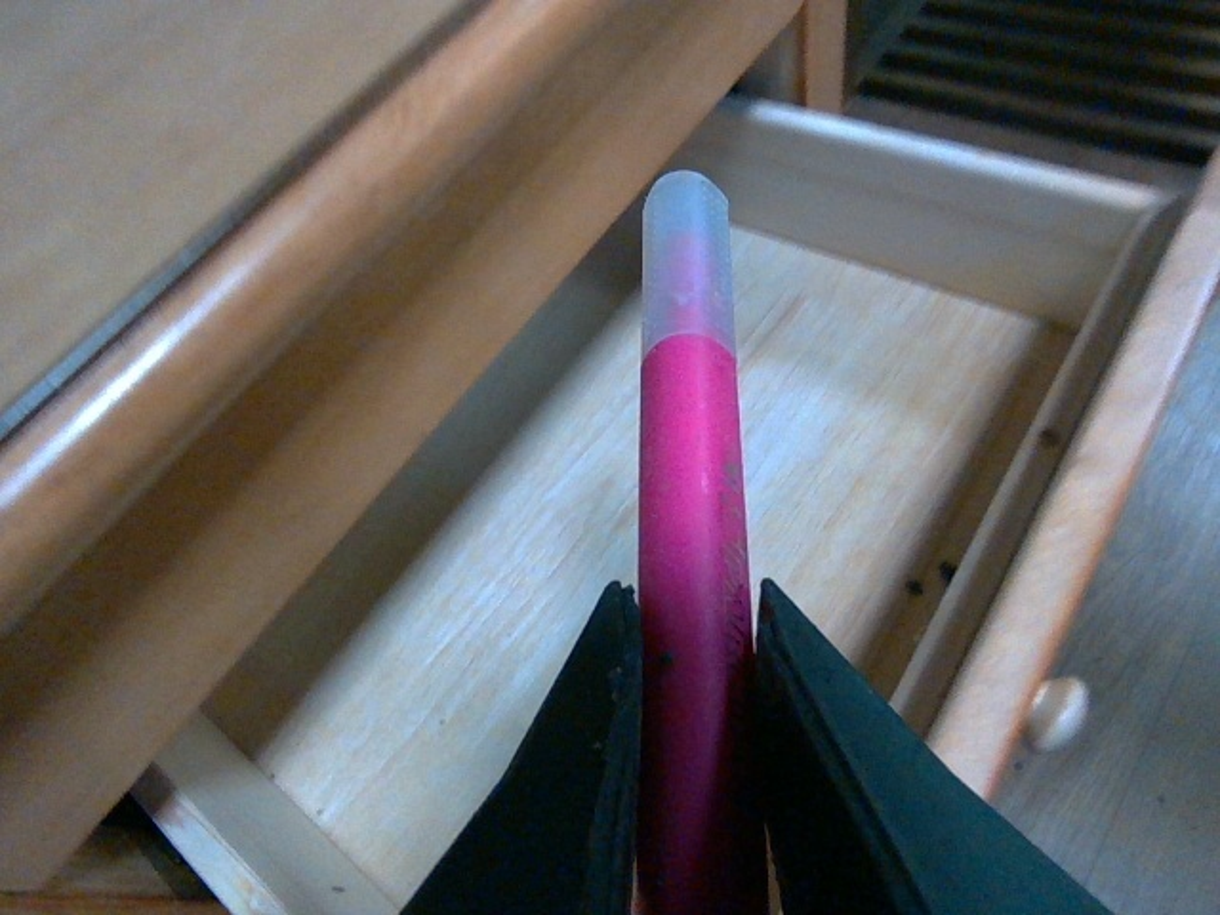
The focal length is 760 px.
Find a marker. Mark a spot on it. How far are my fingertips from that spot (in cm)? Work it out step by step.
Where the fingertips would meet: pixel (686, 606), depth ≈ 10.2 cm
Marker: pixel (687, 479), depth ≈ 10.4 cm
Forward = object depth - fingertip depth = 10.4 - 10.2 = 0.2 cm
Right of the fingertips ≈ 0.0 cm
Down from the fingertips ≈ -1.7 cm
Straight-line distance = √(forward² + right² + down²) = √(0.2² + 0.0² + (-1.7)²) = 1.7 cm
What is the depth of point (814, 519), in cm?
29.3
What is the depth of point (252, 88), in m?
0.18
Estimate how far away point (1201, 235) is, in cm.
20.9
